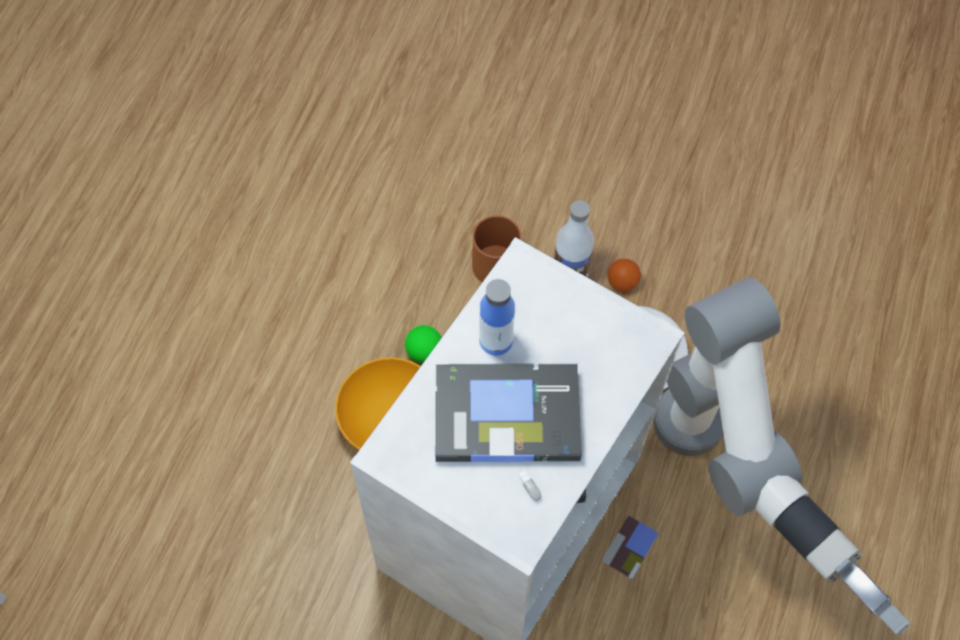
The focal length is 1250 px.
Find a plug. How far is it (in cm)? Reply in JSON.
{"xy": [530, 486], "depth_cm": 147.1}
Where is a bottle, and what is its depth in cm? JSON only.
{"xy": [496, 318], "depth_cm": 146.8}
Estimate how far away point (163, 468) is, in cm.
198.3
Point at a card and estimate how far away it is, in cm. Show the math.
Position in the image: (630, 547)
Edges: (617, 569), (643, 524)
Span in pixels = sqrt((643 - 617)^2 + (569 - 524)^2) = 52 px
Actual span: about 8.2 cm
Distance = focal length * actual span / span in pixels = 1250 * 8.2 / 52 = 197.1 cm
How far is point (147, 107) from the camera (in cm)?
229.1
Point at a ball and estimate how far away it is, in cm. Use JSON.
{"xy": [421, 342], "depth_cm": 201.7}
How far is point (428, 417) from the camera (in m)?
1.52
